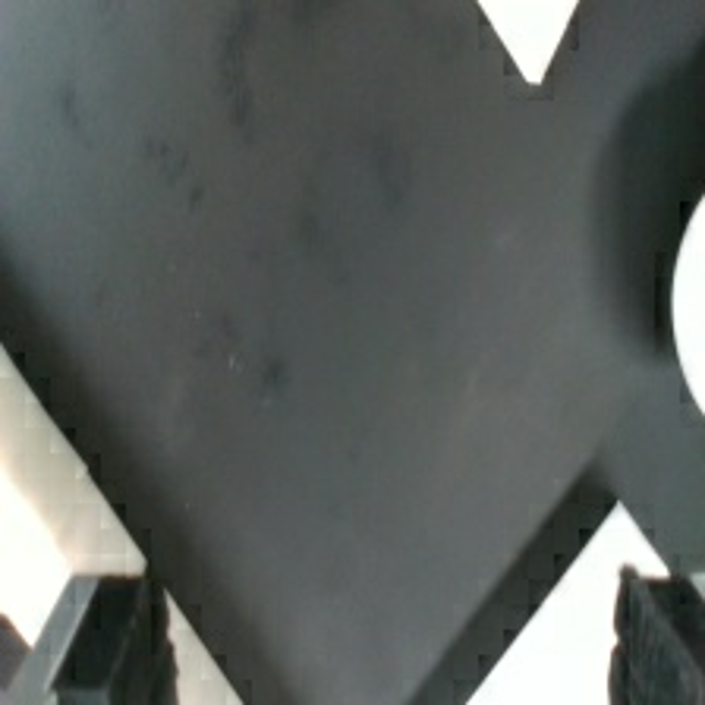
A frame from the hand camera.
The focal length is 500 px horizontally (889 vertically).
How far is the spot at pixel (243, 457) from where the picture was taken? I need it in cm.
19.1
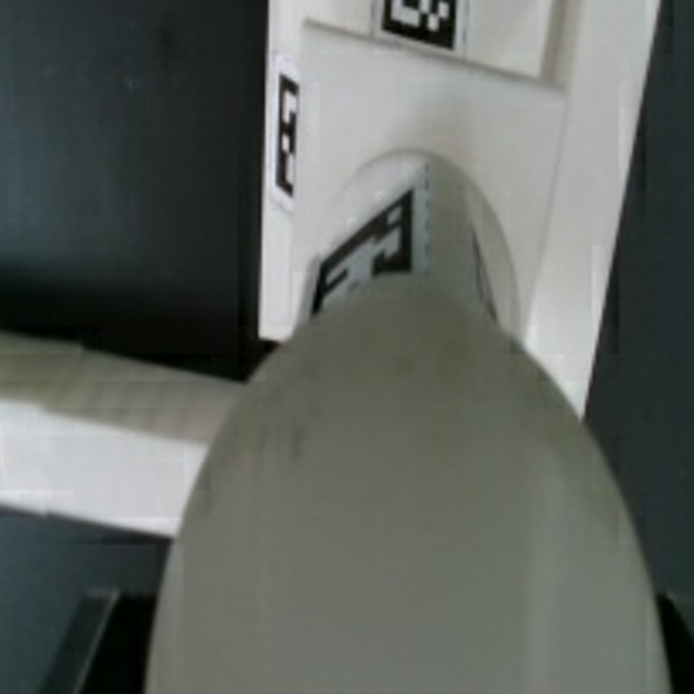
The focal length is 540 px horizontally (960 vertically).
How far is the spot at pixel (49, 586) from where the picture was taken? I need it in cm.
22.4
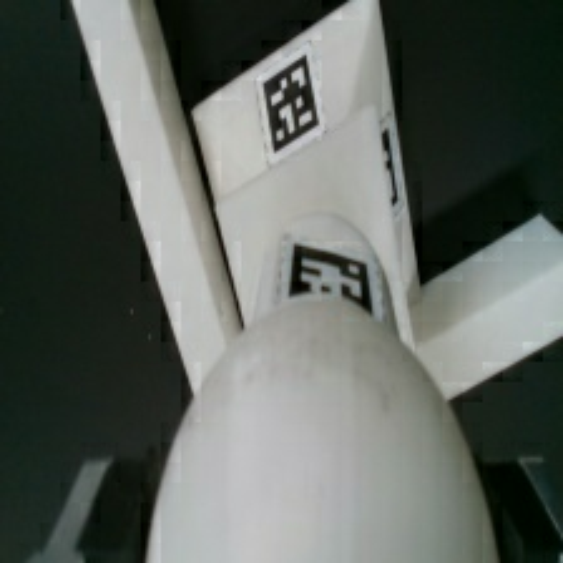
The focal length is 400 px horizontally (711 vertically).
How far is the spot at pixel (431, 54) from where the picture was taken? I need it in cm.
17.7
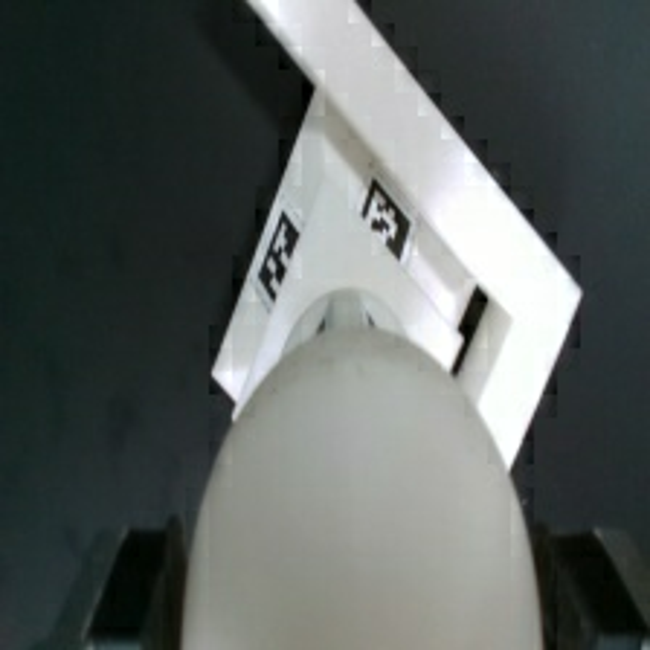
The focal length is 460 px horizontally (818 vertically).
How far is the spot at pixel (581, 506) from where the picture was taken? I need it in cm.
21.6
